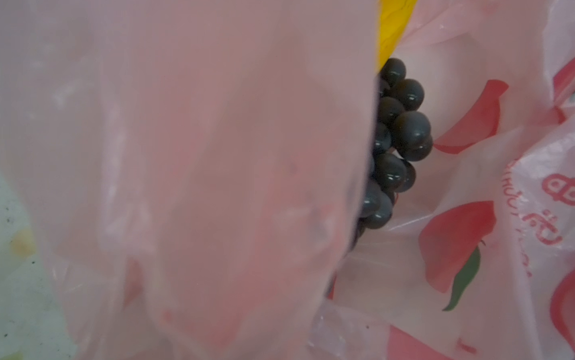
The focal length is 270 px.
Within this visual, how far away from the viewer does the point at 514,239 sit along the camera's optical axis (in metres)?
0.120

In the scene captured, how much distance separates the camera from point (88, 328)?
0.129 m

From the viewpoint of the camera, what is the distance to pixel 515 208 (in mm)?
125

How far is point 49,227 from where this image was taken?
132 millimetres

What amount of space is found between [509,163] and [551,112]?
0.034 meters

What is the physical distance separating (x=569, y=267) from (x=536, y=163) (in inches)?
1.59

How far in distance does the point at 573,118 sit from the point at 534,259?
0.201 feet

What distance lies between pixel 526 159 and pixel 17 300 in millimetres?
240

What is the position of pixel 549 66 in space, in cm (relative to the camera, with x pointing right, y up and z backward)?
(12.9, 5.3, -13.9)

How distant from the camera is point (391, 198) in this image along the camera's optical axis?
147 millimetres

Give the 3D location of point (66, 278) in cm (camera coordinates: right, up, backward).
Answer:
(-11.1, -4.6, -13.2)

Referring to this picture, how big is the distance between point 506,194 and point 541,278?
0.033 metres

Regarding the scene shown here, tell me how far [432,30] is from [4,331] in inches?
11.64

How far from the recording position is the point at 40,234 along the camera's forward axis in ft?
0.421

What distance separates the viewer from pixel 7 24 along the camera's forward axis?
13.4 cm

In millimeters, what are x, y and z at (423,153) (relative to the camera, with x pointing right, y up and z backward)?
(71, 14, -147)

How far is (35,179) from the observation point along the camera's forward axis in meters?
0.133

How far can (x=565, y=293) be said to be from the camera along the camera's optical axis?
0.112m
